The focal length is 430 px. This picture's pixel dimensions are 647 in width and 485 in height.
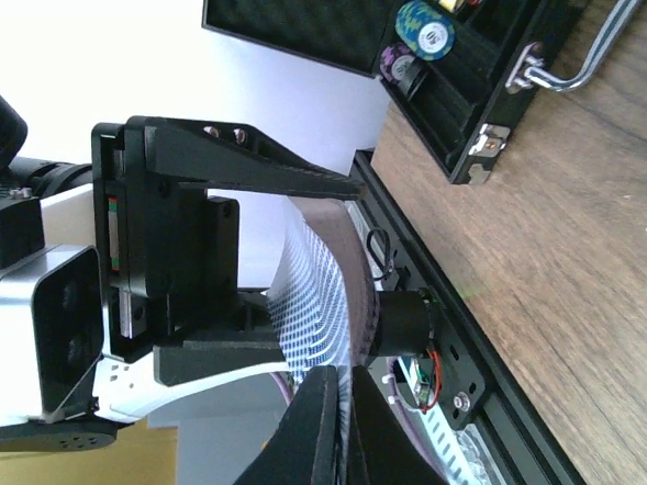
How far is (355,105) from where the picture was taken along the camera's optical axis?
0.60 meters

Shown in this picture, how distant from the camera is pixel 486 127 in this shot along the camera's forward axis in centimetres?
31.5

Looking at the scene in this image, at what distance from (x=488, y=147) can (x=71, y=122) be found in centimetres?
48.5

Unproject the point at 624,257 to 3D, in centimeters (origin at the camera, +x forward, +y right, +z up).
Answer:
(24.0, 17.2, -0.8)

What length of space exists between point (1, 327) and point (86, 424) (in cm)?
34.1

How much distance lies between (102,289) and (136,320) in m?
0.02

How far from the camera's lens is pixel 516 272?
32.0 cm

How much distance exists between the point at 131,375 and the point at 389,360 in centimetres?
27.0

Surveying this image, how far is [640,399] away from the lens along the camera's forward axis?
0.751 ft

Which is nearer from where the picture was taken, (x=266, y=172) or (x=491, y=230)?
(x=266, y=172)

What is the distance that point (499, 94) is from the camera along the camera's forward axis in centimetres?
29.9

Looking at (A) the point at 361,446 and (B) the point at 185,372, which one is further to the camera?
(B) the point at 185,372

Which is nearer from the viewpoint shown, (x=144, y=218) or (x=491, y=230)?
(x=144, y=218)

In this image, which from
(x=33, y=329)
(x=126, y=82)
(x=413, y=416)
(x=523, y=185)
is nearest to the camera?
(x=33, y=329)

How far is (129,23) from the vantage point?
0.48 meters

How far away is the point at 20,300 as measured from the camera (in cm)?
11.0

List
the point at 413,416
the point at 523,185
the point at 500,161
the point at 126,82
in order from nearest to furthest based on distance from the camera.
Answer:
the point at 523,185 < the point at 500,161 < the point at 413,416 < the point at 126,82

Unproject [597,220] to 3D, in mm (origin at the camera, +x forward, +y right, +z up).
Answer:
(257, 168, 14)

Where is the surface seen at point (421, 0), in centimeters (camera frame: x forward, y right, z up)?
(41.6, 9.7, 24.0)

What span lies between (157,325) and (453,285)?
284 millimetres

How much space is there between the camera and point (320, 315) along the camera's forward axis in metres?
0.13

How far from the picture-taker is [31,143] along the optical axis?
1.734ft

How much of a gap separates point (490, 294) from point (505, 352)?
0.155 ft
